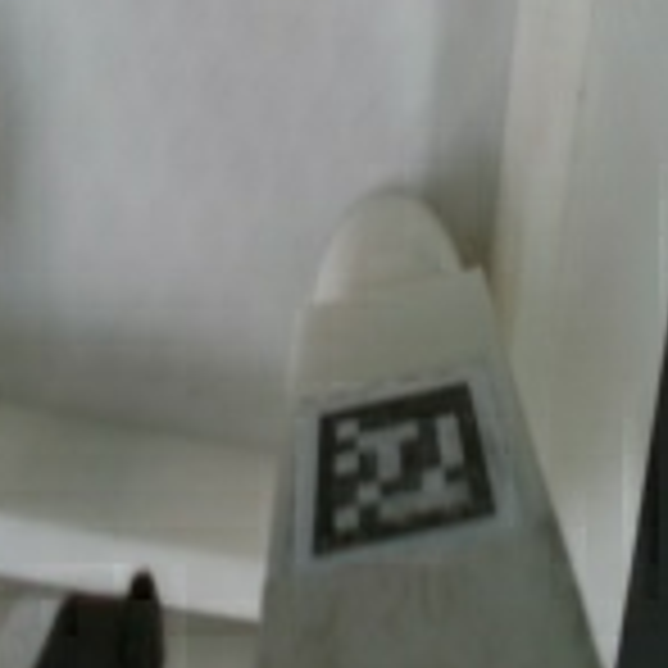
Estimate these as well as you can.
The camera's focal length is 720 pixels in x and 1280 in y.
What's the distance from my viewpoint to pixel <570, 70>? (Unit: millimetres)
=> Approx. 114 millimetres.
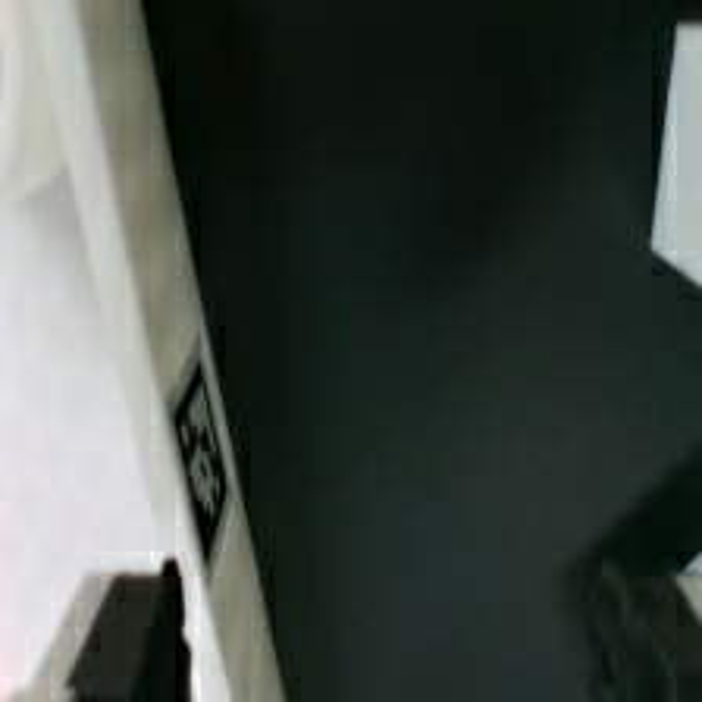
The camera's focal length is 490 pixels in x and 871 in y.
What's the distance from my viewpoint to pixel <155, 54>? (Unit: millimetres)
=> Approx. 109 millimetres.
